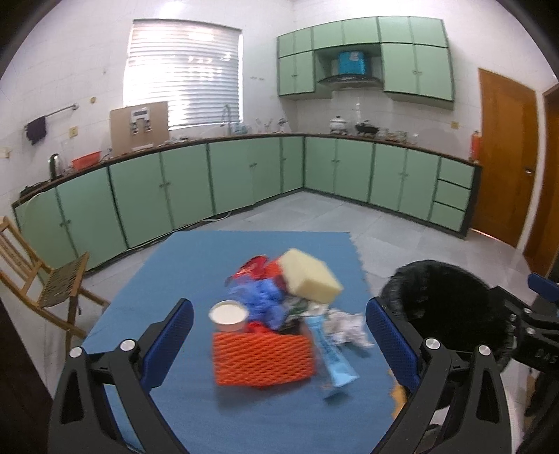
[request] Find which of point [278, 172] and point [314, 131] lies farther from the camera.
[reply] point [314, 131]
[request] Measure the straight-line distance from point [369, 142] to point [278, 172]. Answer in feet. Number only.
[reply] 3.5
[request] Depth estimate for point [392, 125], please. Answer in feet. Number only.
[reply] 6.8
[request] If you stretched a string from point [392, 125] straight to point [314, 131], how long would it be (feet)? Number only.
[reply] 3.8
[request] What distance is point [369, 142] from the camera at (feet)? Number only.
[reply] 6.4
